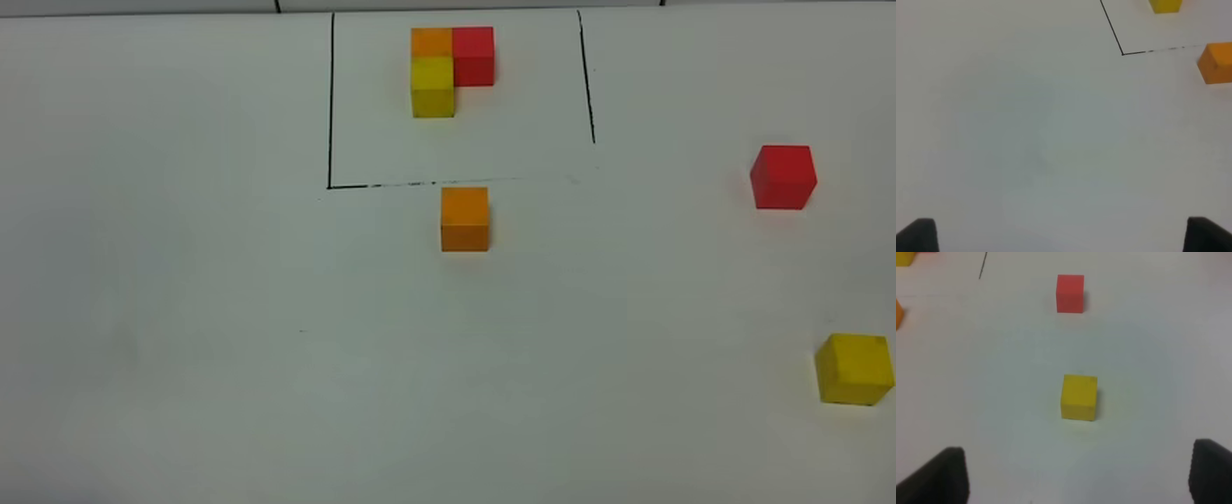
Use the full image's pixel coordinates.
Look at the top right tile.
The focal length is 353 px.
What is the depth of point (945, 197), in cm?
40.0
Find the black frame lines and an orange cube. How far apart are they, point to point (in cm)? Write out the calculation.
Black frame lines: at (1111, 26), depth ≈ 56.6 cm
Orange cube: at (1219, 62), depth ≈ 47.7 cm
Offset in the image plane ≈ 15.1 cm
Depth offset = 56.6 - 47.7 = 8.9 cm
Distance = sqrt(offset in the image plane^2 + depth offset^2) = sqrt(15.1^2 + 8.9^2) = 17.5 cm
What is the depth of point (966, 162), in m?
0.42
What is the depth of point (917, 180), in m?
0.41
